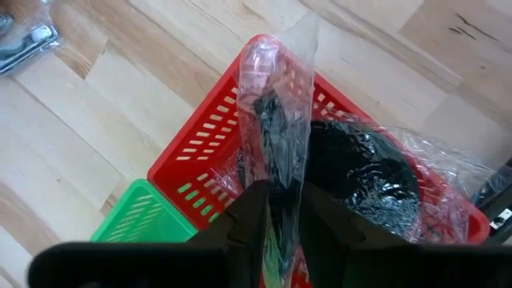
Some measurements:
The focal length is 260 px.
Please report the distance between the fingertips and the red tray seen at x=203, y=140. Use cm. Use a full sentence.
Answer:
Distance from the claw tips to the red tray seen at x=203, y=140 is estimated at 7.9 cm.
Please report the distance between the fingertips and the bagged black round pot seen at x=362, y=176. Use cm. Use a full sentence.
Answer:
Distance from the claw tips to the bagged black round pot seen at x=362, y=176 is estimated at 5.4 cm.
